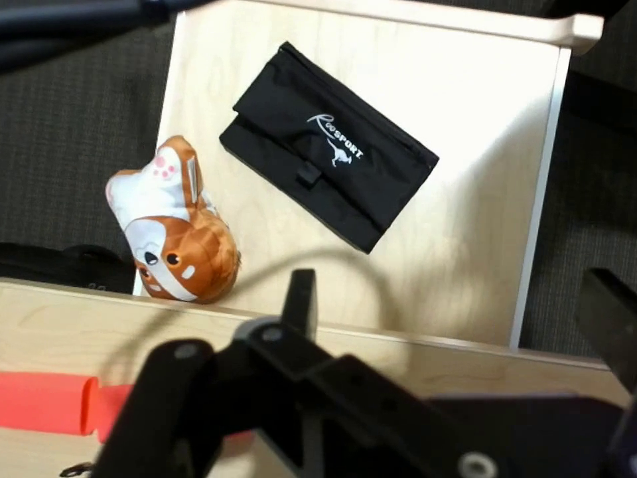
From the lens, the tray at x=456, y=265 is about 16.3 in away.
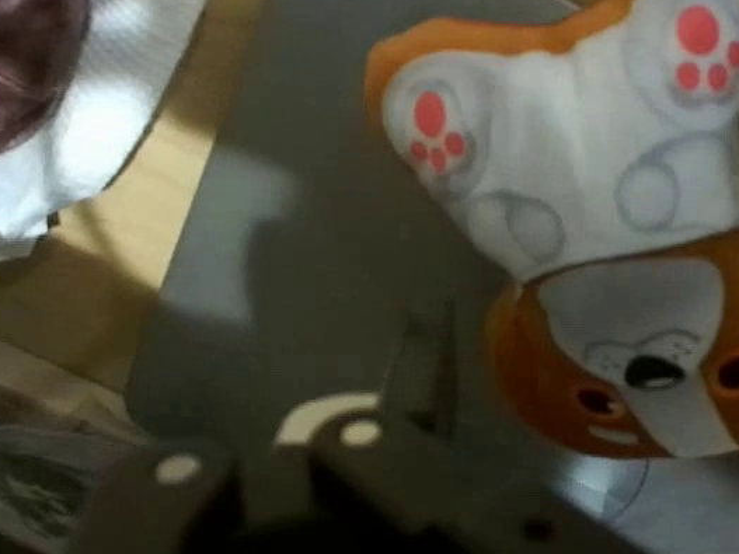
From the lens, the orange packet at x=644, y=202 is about 8.1 in away.
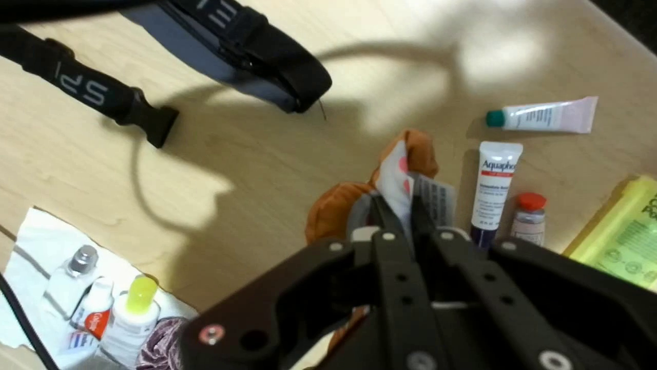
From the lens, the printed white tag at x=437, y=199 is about 6.2 in away.
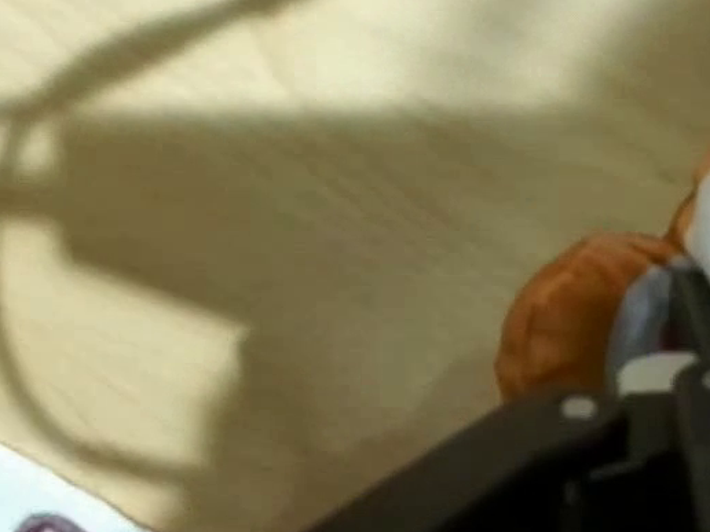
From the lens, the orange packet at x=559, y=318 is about 6.5 in away.
